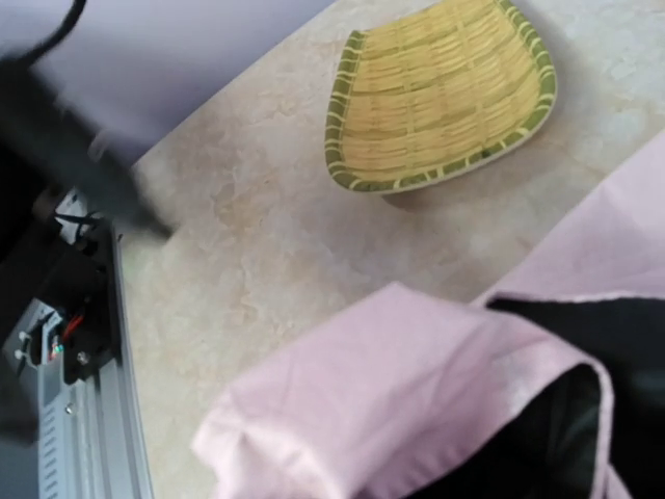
| camera-to-surface at (250, 211) distance | 0.45 meters |
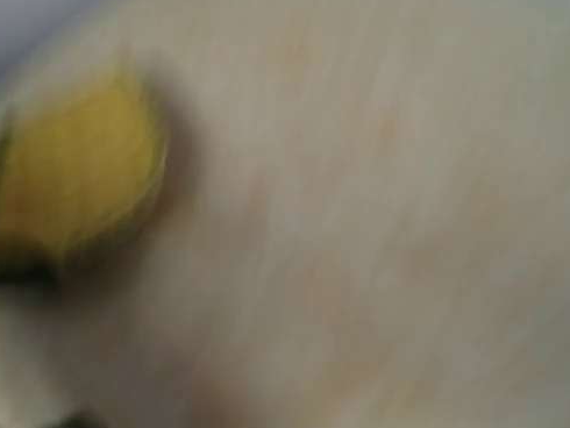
| camera-to-surface at (94, 162) distance | 0.45 meters |
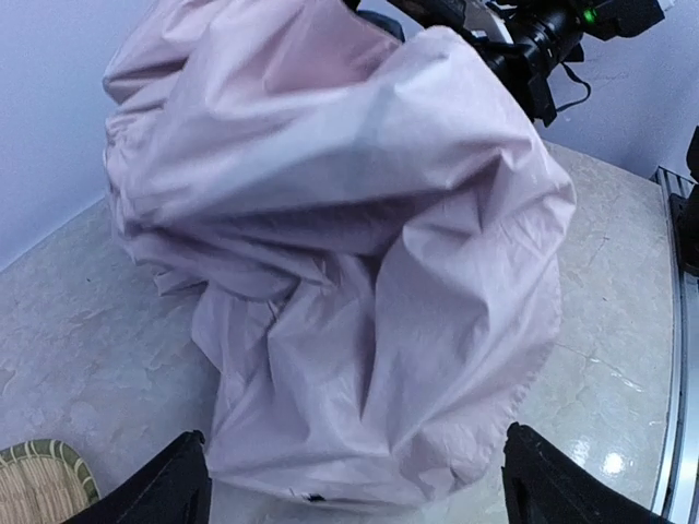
| camera-to-surface at (606, 438) distance | 0.22 meters |
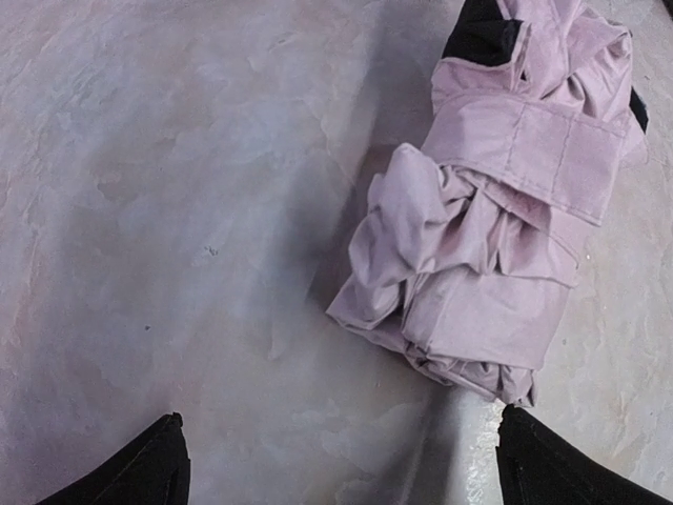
| camera-to-surface at (403, 96) distance | 0.15 meters |
